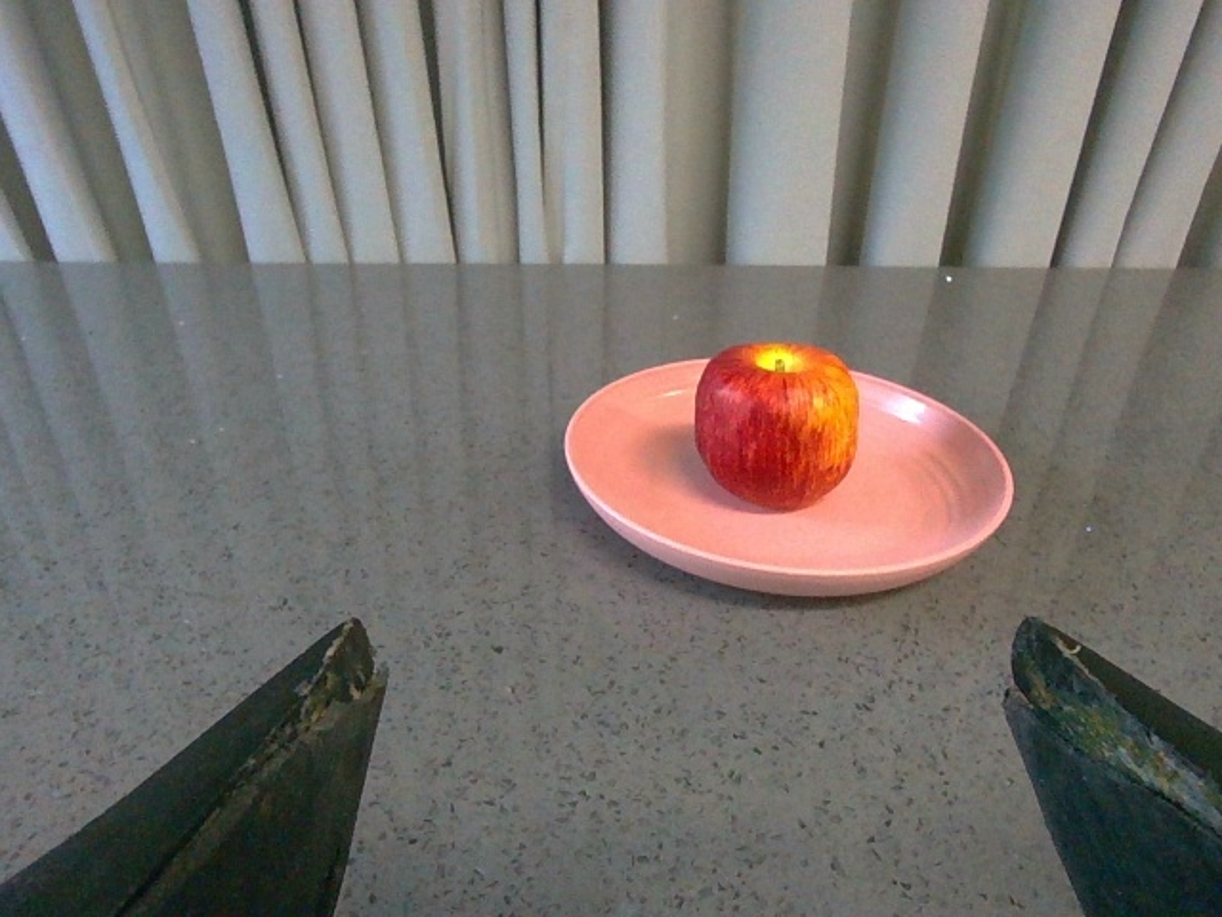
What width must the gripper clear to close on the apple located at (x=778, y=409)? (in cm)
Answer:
The width of the apple located at (x=778, y=409) is 6.6 cm.
